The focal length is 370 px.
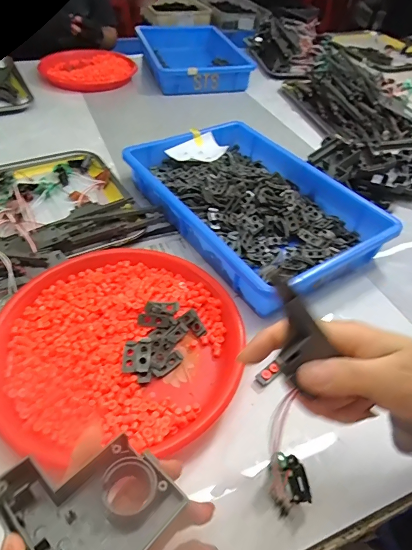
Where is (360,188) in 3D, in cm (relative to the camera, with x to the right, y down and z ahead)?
(26.8, -15.0, 63.6)

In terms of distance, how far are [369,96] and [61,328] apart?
754mm

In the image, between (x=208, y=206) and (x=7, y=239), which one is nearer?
(x=7, y=239)

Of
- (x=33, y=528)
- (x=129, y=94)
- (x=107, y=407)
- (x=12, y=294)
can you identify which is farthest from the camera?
(x=129, y=94)

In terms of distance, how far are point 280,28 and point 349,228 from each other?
0.814 m

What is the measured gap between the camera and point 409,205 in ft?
2.123

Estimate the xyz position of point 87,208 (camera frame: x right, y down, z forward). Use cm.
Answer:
(-17.6, -9.8, 54.4)

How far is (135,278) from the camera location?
1.503 ft

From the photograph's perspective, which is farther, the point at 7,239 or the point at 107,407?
the point at 7,239

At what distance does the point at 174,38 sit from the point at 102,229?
91.6 centimetres

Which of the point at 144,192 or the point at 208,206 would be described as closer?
the point at 208,206

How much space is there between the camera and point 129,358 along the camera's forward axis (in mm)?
379

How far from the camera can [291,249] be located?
529mm

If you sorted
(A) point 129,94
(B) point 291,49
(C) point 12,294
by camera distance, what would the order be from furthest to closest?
(B) point 291,49 > (A) point 129,94 > (C) point 12,294

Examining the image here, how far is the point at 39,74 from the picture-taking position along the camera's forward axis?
93.1cm

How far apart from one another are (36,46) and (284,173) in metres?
1.125

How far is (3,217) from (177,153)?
0.295 meters

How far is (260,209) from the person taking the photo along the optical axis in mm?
549

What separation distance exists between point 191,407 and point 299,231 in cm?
30.3

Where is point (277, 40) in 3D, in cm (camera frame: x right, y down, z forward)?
(20.8, -68.2, 107.1)

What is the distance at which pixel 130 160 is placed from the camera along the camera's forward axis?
1.903 feet

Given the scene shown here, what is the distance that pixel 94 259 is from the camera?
1.522ft

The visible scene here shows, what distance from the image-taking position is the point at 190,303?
17.24 inches
